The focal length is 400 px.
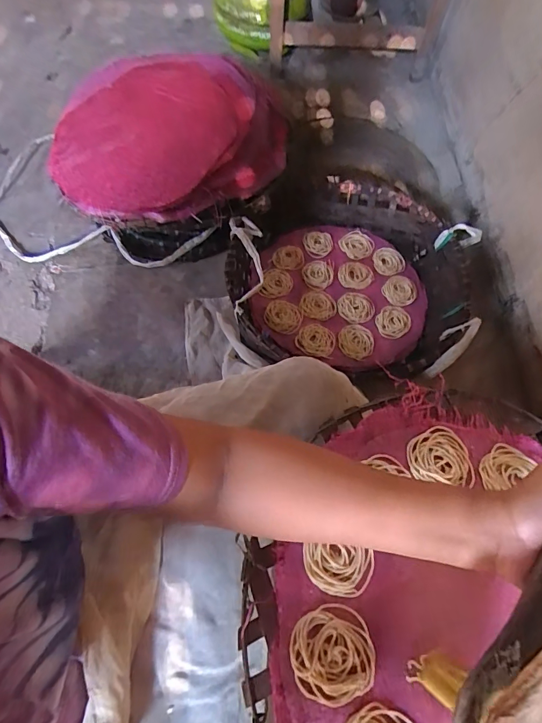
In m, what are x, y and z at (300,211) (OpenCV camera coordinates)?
(0.063, -0.324, 0.859)

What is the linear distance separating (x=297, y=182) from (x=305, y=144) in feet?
1.02

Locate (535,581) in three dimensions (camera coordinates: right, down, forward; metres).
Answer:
(0.188, 0.156, 0.282)

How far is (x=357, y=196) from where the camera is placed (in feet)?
2.89

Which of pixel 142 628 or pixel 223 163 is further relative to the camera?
pixel 223 163

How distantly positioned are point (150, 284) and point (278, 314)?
28.9 centimetres

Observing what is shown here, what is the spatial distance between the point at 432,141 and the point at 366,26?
0.42m

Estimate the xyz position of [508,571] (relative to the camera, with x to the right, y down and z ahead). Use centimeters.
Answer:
(17.5, 15.4, 29.3)

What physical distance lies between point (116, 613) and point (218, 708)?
12.9 centimetres

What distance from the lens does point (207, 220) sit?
77.1 cm

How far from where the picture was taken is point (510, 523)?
29.4 cm

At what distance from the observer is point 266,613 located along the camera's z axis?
1.172 ft

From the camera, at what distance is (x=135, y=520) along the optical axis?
0.40 m

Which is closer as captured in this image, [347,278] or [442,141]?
[347,278]

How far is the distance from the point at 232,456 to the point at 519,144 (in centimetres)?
90.1

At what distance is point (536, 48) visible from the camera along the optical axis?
74.1 centimetres

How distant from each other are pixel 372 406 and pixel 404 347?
0.35 meters

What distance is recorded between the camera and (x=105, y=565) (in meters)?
0.38

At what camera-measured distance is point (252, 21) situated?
1.04m

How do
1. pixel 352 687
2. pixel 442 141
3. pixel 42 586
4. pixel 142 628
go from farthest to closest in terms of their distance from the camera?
1. pixel 442 141
2. pixel 142 628
3. pixel 352 687
4. pixel 42 586

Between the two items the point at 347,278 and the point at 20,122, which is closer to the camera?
the point at 347,278

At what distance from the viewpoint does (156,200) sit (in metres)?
0.67

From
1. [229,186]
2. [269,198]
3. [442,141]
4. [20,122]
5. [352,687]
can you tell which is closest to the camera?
[352,687]
